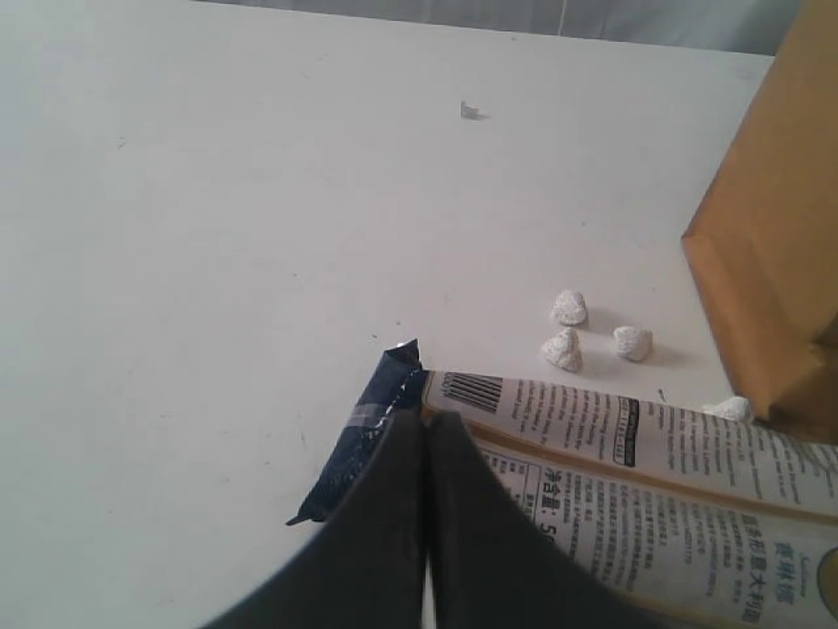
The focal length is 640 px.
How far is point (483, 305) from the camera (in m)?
0.34
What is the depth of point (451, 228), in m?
0.40
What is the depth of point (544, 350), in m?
0.32
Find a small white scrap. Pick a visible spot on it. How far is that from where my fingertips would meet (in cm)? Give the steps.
Where the fingertips would meet: at (425, 457), depth ≈ 12.0 cm
Small white scrap: at (633, 340), depth ≈ 31.7 cm
Ahead = object depth - fingertip depth = 31.7 - 12.0 = 19.7 cm
Right of the fingertips ≈ 10.4 cm
Down from the fingertips ≈ -0.5 cm
Distance = sqrt(ahead^2 + right^2 + down^2) = sqrt(19.7^2 + 10.4^2 + (-0.5)^2) = 22.3 cm
